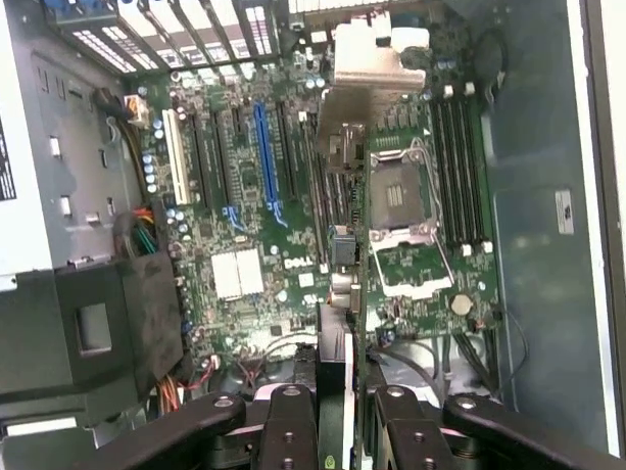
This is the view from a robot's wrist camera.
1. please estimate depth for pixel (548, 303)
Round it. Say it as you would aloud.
twelve inches
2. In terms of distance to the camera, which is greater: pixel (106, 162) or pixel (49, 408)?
pixel (106, 162)
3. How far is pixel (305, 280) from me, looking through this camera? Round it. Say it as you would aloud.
fifteen inches
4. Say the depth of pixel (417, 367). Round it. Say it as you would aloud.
thirteen inches
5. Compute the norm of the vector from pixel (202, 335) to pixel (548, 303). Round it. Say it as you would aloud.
twelve inches
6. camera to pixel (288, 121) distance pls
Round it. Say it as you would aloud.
fifteen inches
